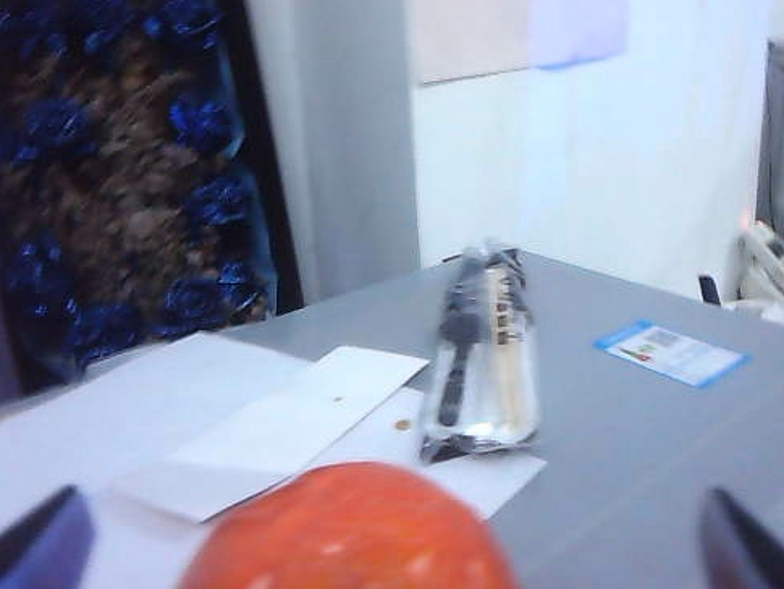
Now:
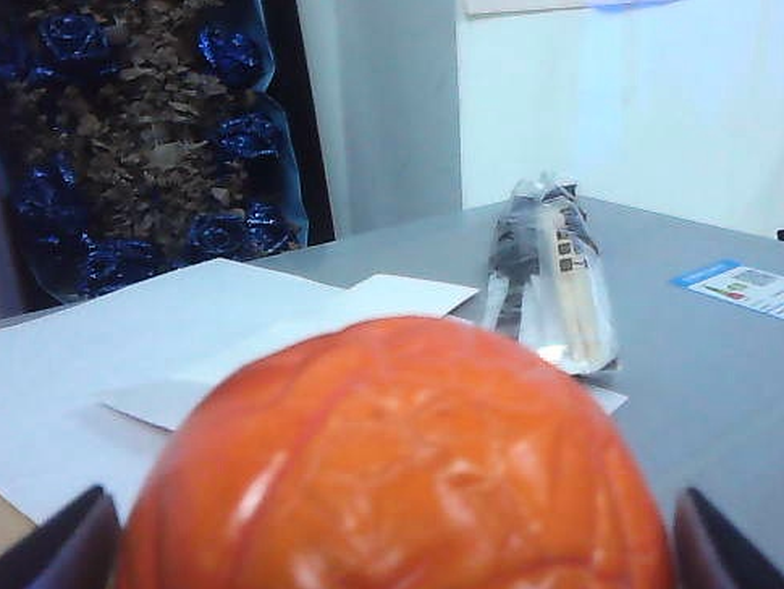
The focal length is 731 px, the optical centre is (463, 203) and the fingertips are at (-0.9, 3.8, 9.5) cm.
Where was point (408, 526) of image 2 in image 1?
out of view
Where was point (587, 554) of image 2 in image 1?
out of view
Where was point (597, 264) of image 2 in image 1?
[530, 334]
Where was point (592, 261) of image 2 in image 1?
[526, 332]
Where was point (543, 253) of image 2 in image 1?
[484, 326]
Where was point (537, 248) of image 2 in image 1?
[479, 321]
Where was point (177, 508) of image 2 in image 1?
out of view
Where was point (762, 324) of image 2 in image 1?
[661, 386]
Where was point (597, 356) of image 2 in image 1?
[522, 429]
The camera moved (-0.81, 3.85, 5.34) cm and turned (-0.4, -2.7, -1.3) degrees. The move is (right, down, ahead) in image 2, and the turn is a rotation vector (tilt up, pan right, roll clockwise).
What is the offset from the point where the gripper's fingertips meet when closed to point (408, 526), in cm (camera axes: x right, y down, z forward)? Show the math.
Match in image 1: out of view, so can't triangulate
Estimated depth ≈ 7.0 cm
Right of the camera = (x - centre x) * depth / focal length = (408 - 463) * 7.0 / 731 = -0.5 cm
Down from the camera = (y - centre y) * depth / focal length = (526 - 203) * 7.0 / 731 = 3.1 cm
From the fingertips = (right, down, depth) - fingertips = (-0.5, 3.1, 7.0) - (-0.9, 3.8, 9.5) = (0.4, -0.7, -2.5) cm
Between the fingers? no
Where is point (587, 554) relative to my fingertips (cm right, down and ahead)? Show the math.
Match in image 1: out of view, so can't triangulate
Estimated depth ≈ 7.6 cm
Right of the camera = (x - centre x) * depth / focal length = (587 - 463) * 7.6 / 731 = 1.3 cm
Down from the camera = (y - centre y) * depth / focal length = (554 - 203) * 7.6 / 731 = 3.6 cm
From the fingertips = (right, down, depth) - fingertips = (1.3, 3.6, 7.6) - (-0.9, 3.8, 9.5) = (2.2, -0.2, -1.9) cm
Between the fingers? maybe
